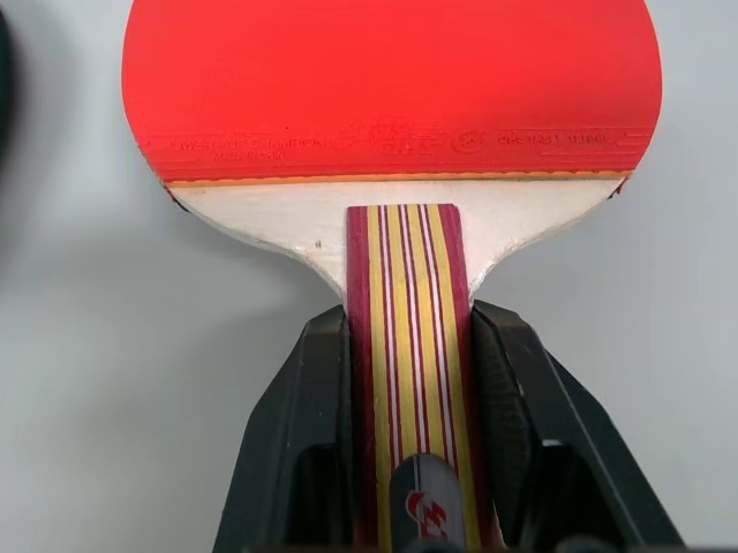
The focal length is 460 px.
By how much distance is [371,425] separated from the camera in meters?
0.075

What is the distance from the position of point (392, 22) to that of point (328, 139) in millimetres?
34

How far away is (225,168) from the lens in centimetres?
10.2

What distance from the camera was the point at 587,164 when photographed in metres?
0.104

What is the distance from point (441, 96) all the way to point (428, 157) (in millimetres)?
16

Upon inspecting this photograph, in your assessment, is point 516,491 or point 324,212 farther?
point 324,212

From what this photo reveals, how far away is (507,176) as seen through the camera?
4.05 inches

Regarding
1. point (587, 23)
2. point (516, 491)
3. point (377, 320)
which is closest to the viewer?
point (516, 491)

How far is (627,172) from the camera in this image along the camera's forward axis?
0.105m

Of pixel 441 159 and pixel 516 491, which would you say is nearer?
pixel 516 491

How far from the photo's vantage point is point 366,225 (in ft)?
0.315

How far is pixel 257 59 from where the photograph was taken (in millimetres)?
106

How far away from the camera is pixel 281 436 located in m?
0.061

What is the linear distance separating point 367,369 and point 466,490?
0.082 feet

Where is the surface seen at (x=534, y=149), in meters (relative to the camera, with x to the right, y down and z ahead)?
(0.039, -0.029, 0.104)

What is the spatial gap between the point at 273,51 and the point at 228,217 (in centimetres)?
4.1

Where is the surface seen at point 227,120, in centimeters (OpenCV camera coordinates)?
(-3.1, -3.6, 10.4)

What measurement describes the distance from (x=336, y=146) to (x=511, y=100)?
0.140 feet

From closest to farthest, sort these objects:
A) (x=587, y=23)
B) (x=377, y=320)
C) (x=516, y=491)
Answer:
(x=516, y=491) < (x=377, y=320) < (x=587, y=23)

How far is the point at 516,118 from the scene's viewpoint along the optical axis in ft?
0.345

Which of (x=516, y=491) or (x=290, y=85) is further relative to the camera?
(x=290, y=85)

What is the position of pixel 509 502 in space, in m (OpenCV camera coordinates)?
(0.021, 0.033, 0.065)
